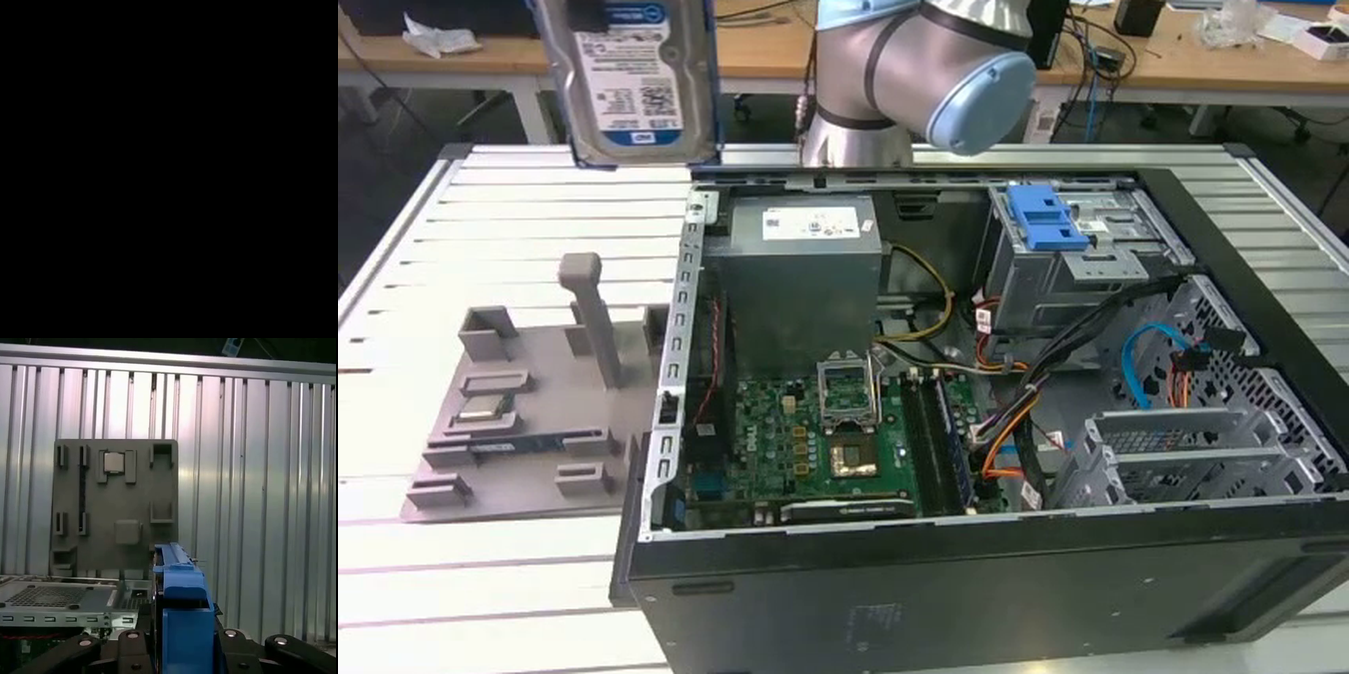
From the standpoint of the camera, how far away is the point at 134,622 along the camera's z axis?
0.963 feet

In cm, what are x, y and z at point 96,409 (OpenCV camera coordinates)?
(-12.4, -16.6, 47.5)

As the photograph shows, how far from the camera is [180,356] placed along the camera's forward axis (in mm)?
487

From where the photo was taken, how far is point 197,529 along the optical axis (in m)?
0.478

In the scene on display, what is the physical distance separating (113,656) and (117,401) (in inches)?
17.57

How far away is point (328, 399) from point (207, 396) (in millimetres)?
221

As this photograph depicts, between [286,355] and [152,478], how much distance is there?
1320 mm

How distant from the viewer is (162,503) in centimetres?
46.7

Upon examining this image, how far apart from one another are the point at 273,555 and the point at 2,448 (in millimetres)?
501

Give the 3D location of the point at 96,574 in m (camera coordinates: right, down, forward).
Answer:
(-0.121, 0.115, 0.461)

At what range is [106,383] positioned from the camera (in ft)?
1.580

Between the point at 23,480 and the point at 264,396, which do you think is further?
the point at 264,396

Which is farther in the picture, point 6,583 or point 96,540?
point 96,540

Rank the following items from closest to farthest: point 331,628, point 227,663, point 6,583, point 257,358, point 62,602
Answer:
point 227,663
point 62,602
point 6,583
point 331,628
point 257,358

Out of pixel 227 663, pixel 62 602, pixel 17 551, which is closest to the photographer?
pixel 227 663

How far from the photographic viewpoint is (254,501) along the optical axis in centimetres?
48.7

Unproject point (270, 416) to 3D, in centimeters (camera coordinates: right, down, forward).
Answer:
(18.1, -15.9, 49.7)

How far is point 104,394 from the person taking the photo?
1.565 feet

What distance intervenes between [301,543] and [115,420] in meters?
0.388

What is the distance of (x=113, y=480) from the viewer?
461 millimetres

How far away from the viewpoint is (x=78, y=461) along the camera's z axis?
45.6 cm

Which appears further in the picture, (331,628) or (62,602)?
(331,628)

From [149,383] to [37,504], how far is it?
11.22 inches
